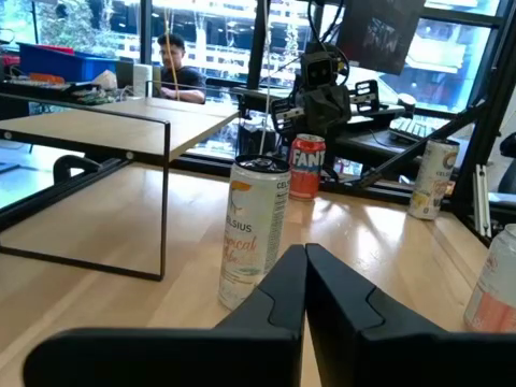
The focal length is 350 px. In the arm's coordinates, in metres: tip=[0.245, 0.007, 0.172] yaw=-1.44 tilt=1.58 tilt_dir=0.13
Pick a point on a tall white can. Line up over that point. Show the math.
Tall white can: pixel (253, 232)
Where the gripper would land: below the picture
Offset right in the picture ~ -0.013 m
Offset up in the picture ~ 0.195 m
Picture right, in the arm's axes = (cos(yaw), sin(yaw)) = (cos(-1.44), sin(-1.44)) = (0.130, -0.991)
Picture up, in the arm's axes = (-sin(yaw), cos(yaw)) = (0.991, 0.130)
Move = offset right * picture right + offset up * picture up = -0.013 * (0.130, -0.991) + 0.195 * (0.991, 0.130) = (0.192, 0.038) m
Target = tip + move = (0.245, 0.007) + (0.192, 0.038) = (0.437, 0.045) m
Length of the move = sqrt(0.192**2 + 0.038**2) = 0.196 m
Already lined up (within 0.02 m)? 0.196 >= 0.02, so no
